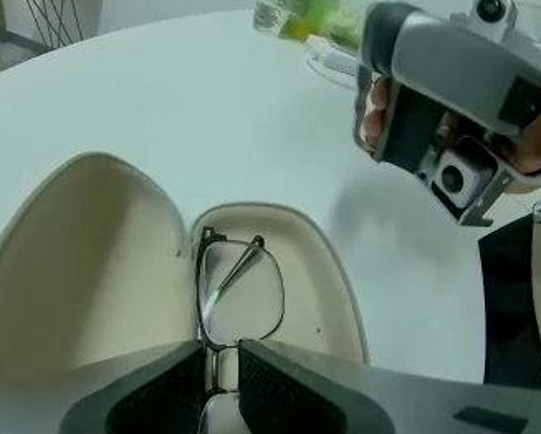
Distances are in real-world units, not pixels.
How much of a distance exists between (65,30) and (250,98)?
1778 millimetres

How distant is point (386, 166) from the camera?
0.976 feet

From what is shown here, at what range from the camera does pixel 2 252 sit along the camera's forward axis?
56 millimetres

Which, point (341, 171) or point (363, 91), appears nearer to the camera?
point (363, 91)

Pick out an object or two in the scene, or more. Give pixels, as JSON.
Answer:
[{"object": "glasses", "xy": [234, 287]}]

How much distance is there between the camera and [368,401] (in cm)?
5.9

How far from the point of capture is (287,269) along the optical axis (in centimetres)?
15.5

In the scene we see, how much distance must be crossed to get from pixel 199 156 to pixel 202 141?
19 millimetres

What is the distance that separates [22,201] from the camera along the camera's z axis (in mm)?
109

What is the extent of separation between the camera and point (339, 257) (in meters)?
0.182

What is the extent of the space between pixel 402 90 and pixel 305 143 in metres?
0.144

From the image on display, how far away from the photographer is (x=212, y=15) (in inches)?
17.10

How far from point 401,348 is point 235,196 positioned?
159 mm

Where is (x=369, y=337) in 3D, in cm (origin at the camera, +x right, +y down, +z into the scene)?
(6.7, 7.7, 15.4)

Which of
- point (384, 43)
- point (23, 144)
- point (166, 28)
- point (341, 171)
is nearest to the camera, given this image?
point (384, 43)

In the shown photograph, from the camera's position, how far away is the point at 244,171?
0.196 m

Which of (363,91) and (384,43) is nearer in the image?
(384,43)

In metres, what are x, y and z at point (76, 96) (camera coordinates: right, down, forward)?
(-0.172, -0.114, 0.173)
